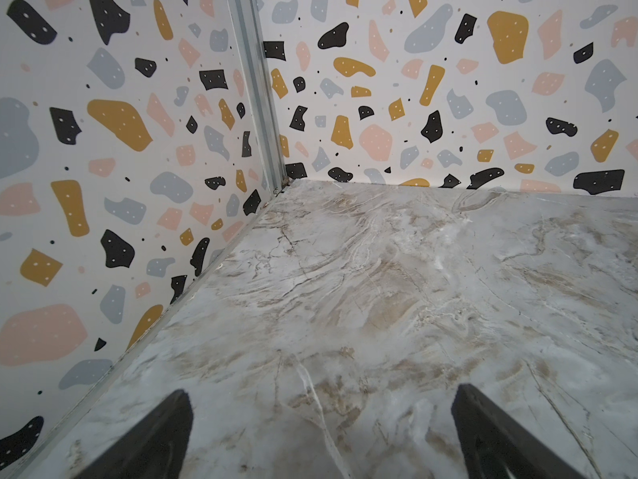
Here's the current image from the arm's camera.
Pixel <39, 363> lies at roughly 239 millimeters from the camera.
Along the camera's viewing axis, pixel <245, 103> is 475 millimeters out.
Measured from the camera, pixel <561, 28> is 339 millimeters away.
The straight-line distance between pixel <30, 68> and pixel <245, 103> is 281 millimeters.
